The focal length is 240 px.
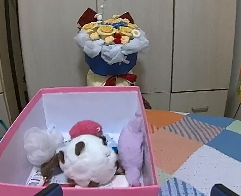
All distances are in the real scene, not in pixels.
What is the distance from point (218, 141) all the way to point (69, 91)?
0.339 metres

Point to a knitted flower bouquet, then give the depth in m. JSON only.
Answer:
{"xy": [112, 44], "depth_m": 0.836}

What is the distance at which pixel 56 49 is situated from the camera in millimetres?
1078

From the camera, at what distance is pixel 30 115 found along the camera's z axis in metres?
0.426

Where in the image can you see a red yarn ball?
(85,128)

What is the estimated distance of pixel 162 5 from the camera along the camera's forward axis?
42.13 inches

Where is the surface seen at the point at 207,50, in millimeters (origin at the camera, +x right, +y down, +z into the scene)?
(443, -253, 1178)

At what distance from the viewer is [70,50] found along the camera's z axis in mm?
1090

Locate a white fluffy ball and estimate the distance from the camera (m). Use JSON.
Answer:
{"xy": [41, 142], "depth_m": 0.381}

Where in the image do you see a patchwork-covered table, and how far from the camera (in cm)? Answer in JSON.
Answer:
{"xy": [213, 157], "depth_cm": 44.0}

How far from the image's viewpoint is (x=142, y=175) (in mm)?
350

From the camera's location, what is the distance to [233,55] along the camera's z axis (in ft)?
4.039

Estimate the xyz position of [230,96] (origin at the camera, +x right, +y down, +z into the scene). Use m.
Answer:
(0.639, -0.023, 1.321)

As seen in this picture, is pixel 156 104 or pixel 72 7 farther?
pixel 156 104

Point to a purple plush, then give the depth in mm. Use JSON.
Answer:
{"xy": [132, 150], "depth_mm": 356}

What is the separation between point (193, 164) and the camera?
16.60 inches

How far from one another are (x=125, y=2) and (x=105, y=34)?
0.306 meters

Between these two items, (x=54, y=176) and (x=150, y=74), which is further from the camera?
(x=150, y=74)

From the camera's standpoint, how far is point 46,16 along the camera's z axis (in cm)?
101.6

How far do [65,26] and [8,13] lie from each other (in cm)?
30.9

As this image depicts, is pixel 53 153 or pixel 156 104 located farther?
pixel 156 104

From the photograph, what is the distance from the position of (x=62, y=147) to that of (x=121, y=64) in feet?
1.709
